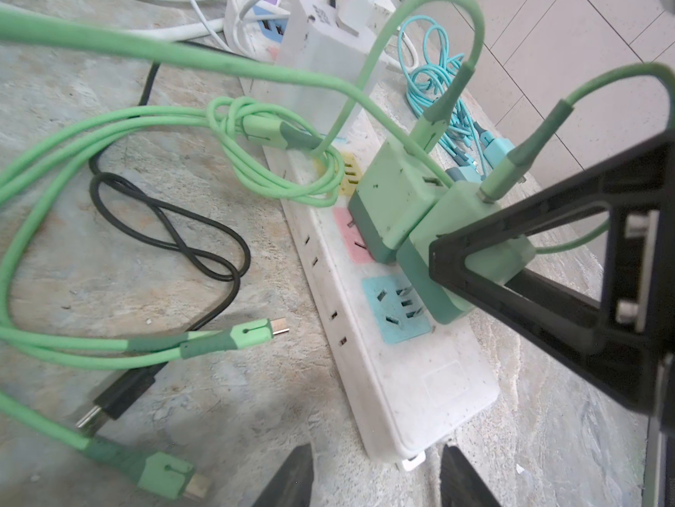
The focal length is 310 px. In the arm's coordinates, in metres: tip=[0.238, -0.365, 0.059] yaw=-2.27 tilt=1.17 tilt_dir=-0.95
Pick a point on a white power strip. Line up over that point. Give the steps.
White power strip: pixel (427, 396)
Where the gripper would land: (310, 483)
Error right in the image: about 0.039 m
Error up in the image: about 0.029 m
Image right, in the arm's axes = (cos(yaw), sin(yaw)) = (cos(-2.27), sin(-2.27)) = (-0.644, -0.765)
Image up, in the arm's axes = (-sin(yaw), cos(yaw)) = (0.765, -0.644)
Move = error right * image right + error up * image up = 0.039 * (-0.644, -0.765) + 0.029 * (0.765, -0.644) = (-0.003, -0.049) m
New position = tip + move = (0.238, -0.365) + (-0.003, -0.049) = (0.235, -0.414) m
Distance to move = sqrt((-0.003)^2 + (-0.049)^2) = 0.049 m
Lined up before the move (within 0.02 m)? 0.049 >= 0.02, so no
